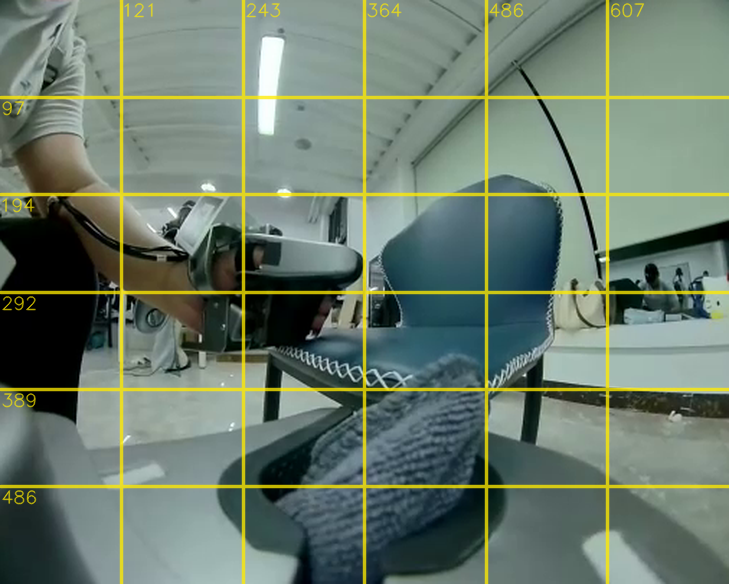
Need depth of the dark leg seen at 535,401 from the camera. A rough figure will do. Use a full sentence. From the lens, the dark leg seen at 535,401 is about 11 inches away.
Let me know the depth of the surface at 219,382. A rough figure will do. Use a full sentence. The surface at 219,382 has a depth from the camera of 53 inches.
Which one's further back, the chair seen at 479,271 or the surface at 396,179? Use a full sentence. Checking the chair seen at 479,271 against the surface at 396,179, the farther from the camera turns out to be the surface at 396,179.
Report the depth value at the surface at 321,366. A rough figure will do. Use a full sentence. The camera is separated from the surface at 321,366 by 6 inches.
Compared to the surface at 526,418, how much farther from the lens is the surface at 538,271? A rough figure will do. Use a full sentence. The difference in camera distance, the surface at 538,271 minus the surface at 526,418, is 2 inches.
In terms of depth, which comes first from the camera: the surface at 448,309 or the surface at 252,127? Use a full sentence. In this photo, of the surface at 448,309 and the surface at 252,127, the one closer to the camera is the surface at 448,309.
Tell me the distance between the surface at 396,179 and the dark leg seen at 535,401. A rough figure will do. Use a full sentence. The surface at 396,179 and the dark leg seen at 535,401 are 122 inches apart.
